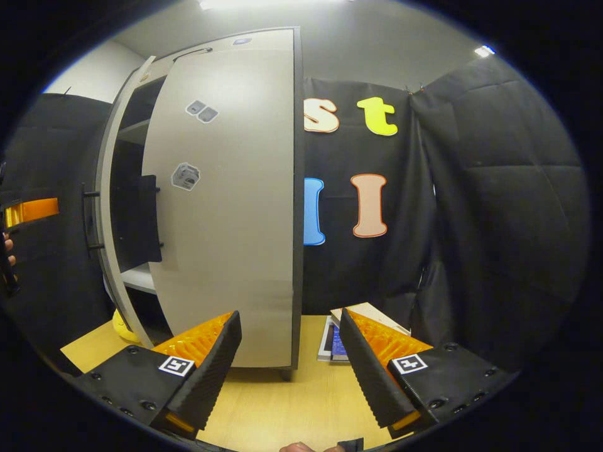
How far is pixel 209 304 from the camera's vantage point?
0.289 m

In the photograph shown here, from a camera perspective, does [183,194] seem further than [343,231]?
No

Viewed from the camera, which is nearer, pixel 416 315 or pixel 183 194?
pixel 183 194

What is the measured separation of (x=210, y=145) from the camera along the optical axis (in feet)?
0.821

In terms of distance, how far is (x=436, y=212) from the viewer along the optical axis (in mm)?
753

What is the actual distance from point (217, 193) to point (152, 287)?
12.50 inches

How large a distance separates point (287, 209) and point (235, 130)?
0.158m

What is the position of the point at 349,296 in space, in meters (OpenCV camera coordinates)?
(0.231, 0.376, 0.874)

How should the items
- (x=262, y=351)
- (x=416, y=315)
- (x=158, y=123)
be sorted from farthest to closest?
(x=416, y=315) → (x=262, y=351) → (x=158, y=123)

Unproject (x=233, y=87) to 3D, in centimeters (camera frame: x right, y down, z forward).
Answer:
(-10.4, -25.8, 23.8)

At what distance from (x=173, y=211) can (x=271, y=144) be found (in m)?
0.184

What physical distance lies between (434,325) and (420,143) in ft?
3.196

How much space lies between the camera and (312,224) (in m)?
0.761

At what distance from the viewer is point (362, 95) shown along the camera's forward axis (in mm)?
797

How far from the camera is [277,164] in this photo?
27.6 centimetres

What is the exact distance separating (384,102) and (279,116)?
90.5 cm

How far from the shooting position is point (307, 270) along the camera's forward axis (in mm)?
825

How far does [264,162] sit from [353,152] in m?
0.667

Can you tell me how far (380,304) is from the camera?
889mm

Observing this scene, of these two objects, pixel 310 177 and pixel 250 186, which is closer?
pixel 250 186

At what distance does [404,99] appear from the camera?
31.53 inches

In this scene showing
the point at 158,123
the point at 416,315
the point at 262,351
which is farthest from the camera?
the point at 416,315

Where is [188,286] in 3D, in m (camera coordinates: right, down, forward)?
(-0.183, 0.112, 0.276)
